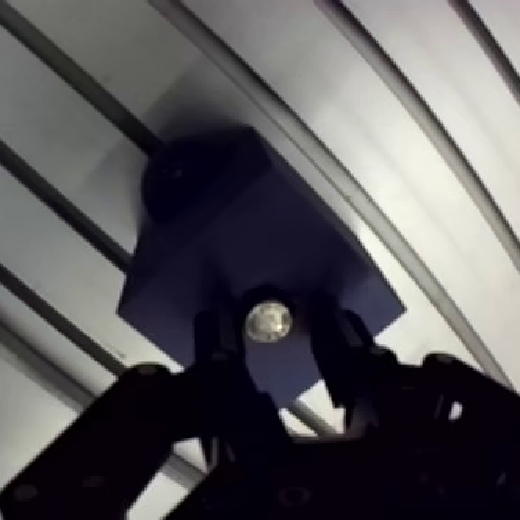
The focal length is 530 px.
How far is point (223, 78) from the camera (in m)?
0.21
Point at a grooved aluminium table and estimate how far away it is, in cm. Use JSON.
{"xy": [455, 180], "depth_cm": 22.9}
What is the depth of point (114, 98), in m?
0.23
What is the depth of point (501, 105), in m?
0.21
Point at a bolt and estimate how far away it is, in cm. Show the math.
Location: (267, 318)
Opposite edges: (245, 320), (293, 320)
Size in the image = 293 - 245 = 48 px
Actual size: about 1.7 cm
Distance from the camera = focal length * actual size / size in the image = 530 * 1.7 / 48 = 18.8 cm
